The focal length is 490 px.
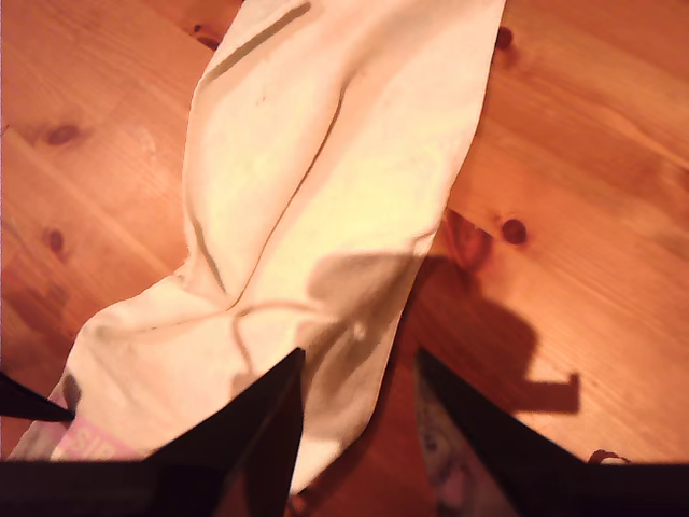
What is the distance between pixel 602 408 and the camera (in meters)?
0.258

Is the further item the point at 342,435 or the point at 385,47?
the point at 385,47

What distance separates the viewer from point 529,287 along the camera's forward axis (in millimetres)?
280

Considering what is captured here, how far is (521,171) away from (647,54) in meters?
0.103

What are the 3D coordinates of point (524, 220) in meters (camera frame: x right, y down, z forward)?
(0.102, -0.022, 0.289)

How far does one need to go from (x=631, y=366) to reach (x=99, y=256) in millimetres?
338

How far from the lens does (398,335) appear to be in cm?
28.9

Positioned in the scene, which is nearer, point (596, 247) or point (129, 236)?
point (596, 247)

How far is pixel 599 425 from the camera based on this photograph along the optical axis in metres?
0.257

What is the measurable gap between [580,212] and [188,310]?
248 mm

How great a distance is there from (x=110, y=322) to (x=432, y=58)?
27.6 centimetres

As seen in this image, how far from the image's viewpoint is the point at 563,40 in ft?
1.011

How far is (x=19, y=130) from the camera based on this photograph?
1.260 ft

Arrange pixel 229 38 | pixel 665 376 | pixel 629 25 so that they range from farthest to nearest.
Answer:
pixel 229 38, pixel 629 25, pixel 665 376

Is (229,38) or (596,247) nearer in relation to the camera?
(596,247)

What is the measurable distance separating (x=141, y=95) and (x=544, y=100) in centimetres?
28.3

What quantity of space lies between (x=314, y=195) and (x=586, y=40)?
194 mm

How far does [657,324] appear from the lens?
0.262 m

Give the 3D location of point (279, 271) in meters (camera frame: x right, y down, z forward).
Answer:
(-0.046, 0.009, 0.313)

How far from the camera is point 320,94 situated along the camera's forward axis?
335 millimetres

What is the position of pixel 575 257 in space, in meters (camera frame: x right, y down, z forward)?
(0.127, 0.000, 0.278)

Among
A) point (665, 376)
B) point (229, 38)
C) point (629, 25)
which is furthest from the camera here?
point (229, 38)

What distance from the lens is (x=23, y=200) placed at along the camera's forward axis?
1.205 feet
